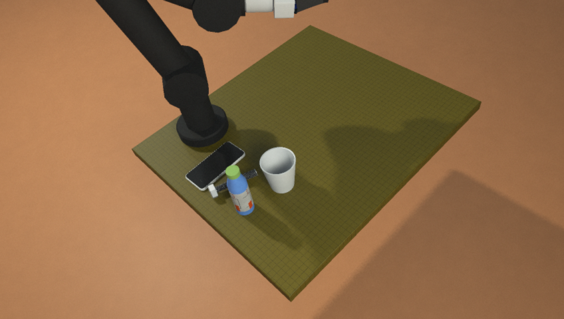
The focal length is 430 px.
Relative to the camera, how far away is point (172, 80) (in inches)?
39.36

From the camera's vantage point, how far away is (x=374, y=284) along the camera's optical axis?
60.89 inches

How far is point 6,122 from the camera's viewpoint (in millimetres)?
2410

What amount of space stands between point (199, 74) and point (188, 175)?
26.0 cm

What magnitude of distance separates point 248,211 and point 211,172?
0.536ft

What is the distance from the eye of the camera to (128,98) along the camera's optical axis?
241.1 cm

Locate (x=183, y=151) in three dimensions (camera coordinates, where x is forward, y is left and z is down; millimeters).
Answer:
(1171, 267, -23)

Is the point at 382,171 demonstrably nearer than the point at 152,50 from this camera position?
No

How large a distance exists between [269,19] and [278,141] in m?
1.80

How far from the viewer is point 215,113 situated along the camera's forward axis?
3.938ft

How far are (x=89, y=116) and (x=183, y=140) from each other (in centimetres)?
142.6

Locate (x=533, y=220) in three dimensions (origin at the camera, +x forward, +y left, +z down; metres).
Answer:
(1.627, -0.951, 0.230)

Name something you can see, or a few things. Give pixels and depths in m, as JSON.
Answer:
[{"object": "bottle", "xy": [239, 191], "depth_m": 0.939}, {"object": "phone", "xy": [215, 165], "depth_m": 1.112}, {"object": "cup", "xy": [279, 165], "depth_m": 1.052}]

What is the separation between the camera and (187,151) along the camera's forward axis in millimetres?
1167

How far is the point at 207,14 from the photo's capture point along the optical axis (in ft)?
3.11

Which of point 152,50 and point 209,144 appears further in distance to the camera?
point 209,144

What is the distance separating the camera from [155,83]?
2466 millimetres

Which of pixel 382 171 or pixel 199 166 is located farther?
pixel 199 166
